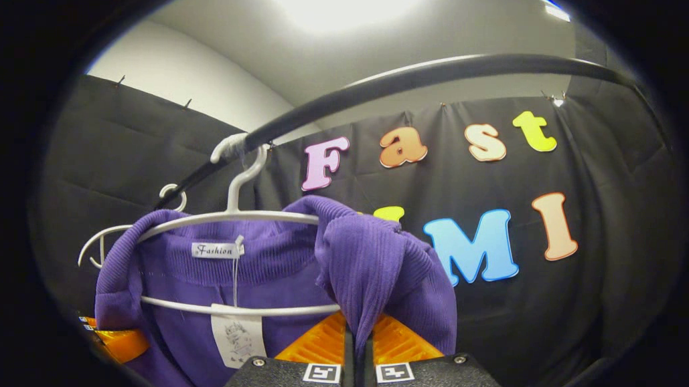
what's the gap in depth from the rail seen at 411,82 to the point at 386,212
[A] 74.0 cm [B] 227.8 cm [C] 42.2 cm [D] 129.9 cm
[A] 74.0 cm

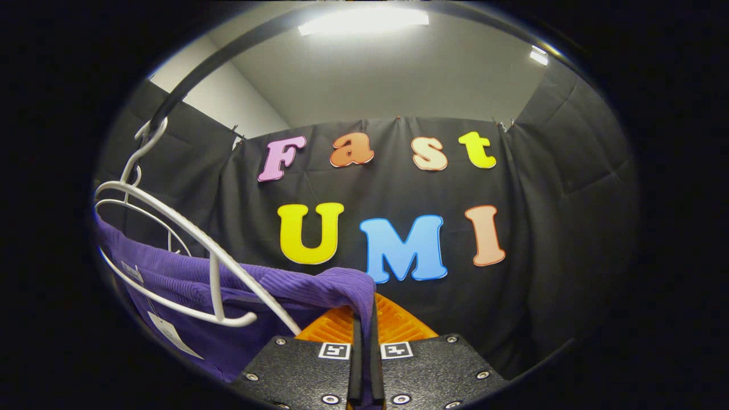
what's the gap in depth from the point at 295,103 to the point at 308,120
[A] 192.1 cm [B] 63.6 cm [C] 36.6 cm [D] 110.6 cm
[C] 36.6 cm

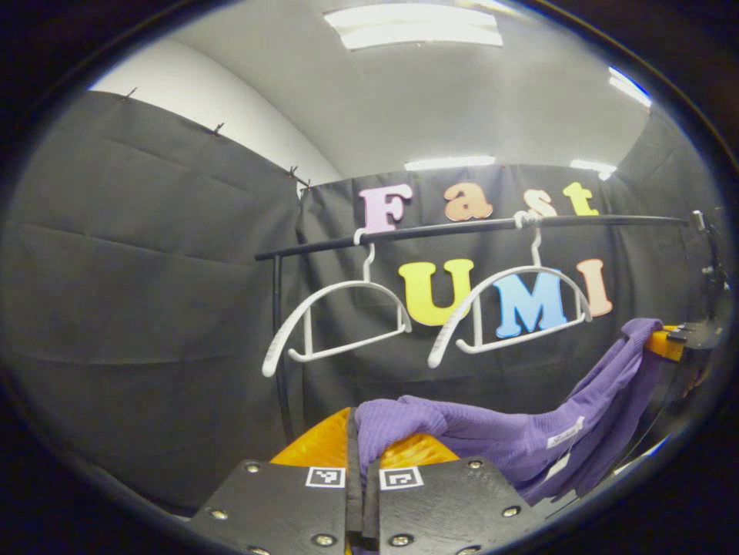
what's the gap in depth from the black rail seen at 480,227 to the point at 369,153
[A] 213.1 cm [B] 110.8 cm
[A] 213.1 cm

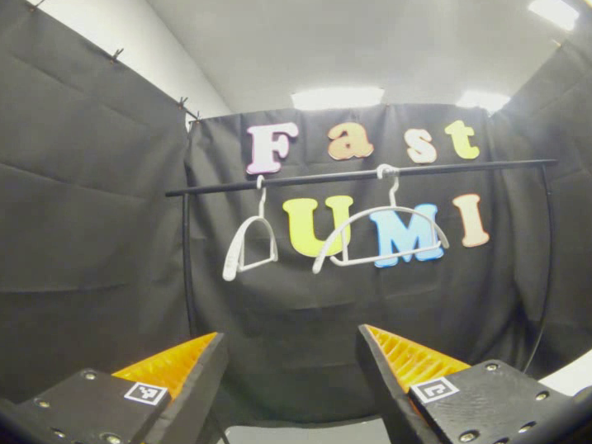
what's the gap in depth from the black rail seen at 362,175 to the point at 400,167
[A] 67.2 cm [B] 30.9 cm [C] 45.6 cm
[A] 67.2 cm

